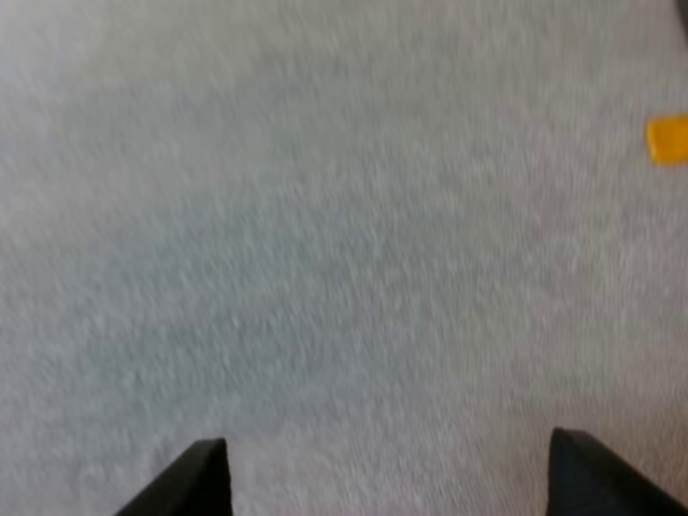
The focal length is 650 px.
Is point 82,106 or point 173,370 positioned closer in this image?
point 173,370

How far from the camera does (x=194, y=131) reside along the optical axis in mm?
446

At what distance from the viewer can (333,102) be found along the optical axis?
1.391 ft

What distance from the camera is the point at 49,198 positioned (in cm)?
45.9

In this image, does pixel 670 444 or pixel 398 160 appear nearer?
pixel 670 444

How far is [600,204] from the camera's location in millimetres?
358

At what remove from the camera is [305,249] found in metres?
0.395

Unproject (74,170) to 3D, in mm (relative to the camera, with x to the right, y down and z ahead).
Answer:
(-194, -68, 461)

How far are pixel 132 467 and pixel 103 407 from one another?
4.2cm

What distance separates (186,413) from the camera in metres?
0.380

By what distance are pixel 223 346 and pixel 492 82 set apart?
0.227 meters

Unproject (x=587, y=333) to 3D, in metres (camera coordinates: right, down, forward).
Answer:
(0.121, 0.034, 0.338)

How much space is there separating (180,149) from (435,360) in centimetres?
22.6

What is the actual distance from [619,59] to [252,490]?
320 mm

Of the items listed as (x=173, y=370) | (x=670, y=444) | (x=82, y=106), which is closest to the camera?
(x=670, y=444)

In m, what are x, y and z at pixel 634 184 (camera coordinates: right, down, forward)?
(0.153, -0.045, 0.356)

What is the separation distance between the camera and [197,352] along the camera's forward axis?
0.391m

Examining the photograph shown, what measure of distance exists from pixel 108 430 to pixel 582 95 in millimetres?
339

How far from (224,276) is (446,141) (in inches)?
6.25

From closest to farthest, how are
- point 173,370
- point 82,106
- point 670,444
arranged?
point 670,444 → point 173,370 → point 82,106

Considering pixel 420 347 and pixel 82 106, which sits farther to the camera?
pixel 82 106

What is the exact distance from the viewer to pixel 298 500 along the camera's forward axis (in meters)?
0.347

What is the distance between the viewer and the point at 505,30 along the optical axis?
408 millimetres
